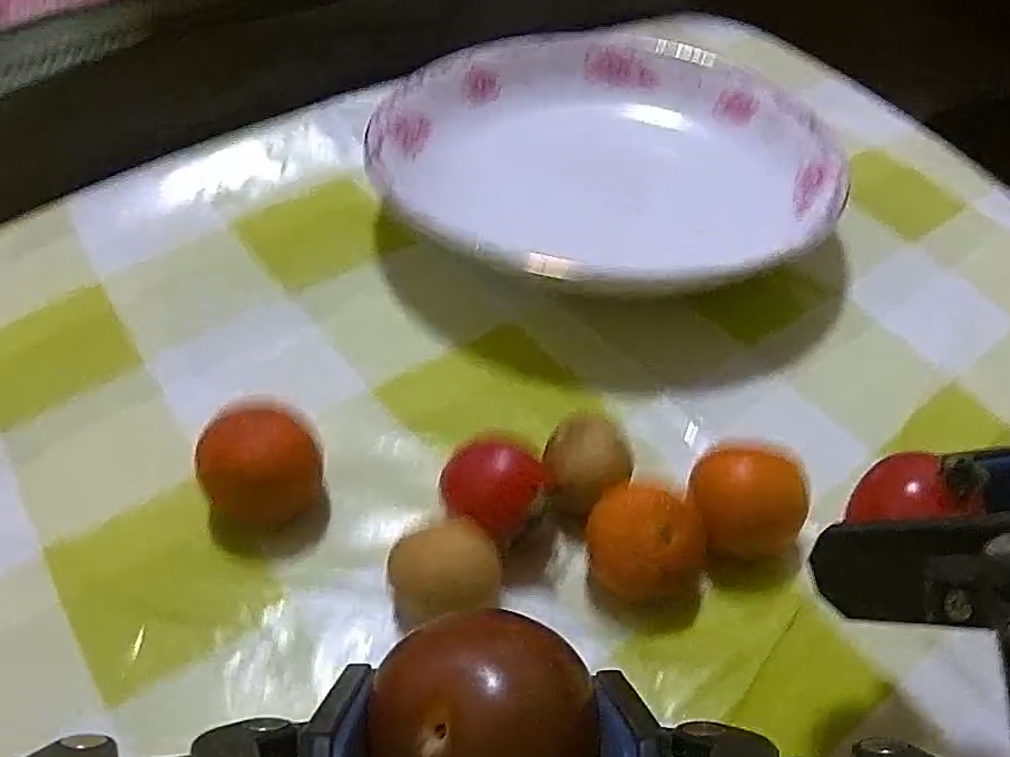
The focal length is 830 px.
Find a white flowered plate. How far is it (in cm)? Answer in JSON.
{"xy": [609, 165], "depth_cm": 31.7}
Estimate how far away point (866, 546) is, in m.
0.133
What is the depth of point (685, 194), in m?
0.305
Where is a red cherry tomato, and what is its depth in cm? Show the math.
Position in the image: (491, 481)
Opposite edges: (450, 459), (538, 510)
Size in the image = sqrt((538 - 450)^2 + (510 - 459)^2) = 102 px
Physical size ≈ 2.5 cm
Distance = focal length * physical size / size in the image = 830 * 2.5 / 102 = 20.3 cm
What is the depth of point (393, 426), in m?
0.244
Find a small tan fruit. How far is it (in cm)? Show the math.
Position in the image: (585, 451)
Opposite edges: (550, 487), (619, 431)
Size in the image = sqrt((619 - 550)^2 + (487 - 431)^2) = 89 px
Physical size ≈ 2.3 cm
Distance = focal length * physical size / size in the image = 830 * 2.3 / 89 = 21.4 cm
